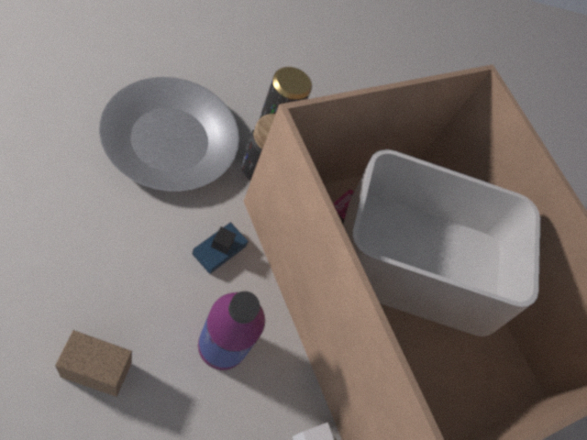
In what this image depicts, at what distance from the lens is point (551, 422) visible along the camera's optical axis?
0.55 meters

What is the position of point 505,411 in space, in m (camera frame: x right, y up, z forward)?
(0.279, -0.251, 0.765)

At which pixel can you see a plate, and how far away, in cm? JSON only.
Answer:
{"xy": [169, 134], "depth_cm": 82.3}

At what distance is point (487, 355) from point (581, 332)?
13.2 cm

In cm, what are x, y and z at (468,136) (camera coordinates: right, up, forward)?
(24.0, 11.5, 79.8)

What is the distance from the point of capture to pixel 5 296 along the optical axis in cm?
67.4

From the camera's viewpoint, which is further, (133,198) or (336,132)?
(133,198)

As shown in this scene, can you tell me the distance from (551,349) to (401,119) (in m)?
0.36

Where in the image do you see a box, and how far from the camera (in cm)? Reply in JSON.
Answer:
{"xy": [94, 363], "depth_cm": 60.9}

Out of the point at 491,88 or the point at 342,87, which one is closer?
the point at 491,88

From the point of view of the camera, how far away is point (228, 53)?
3.024ft

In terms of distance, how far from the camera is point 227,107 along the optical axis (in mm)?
845

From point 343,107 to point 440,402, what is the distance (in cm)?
39.5

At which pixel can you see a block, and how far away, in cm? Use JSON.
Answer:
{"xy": [215, 257], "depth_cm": 74.1}

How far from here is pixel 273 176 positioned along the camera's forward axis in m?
0.69

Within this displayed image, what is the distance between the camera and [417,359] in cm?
76.6

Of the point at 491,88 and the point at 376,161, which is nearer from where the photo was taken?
the point at 376,161

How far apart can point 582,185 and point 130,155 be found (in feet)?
2.43

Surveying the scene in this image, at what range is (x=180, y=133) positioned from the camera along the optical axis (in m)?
0.83

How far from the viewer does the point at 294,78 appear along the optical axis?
2.478ft

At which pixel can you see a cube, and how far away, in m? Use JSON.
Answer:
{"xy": [223, 240], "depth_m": 0.729}
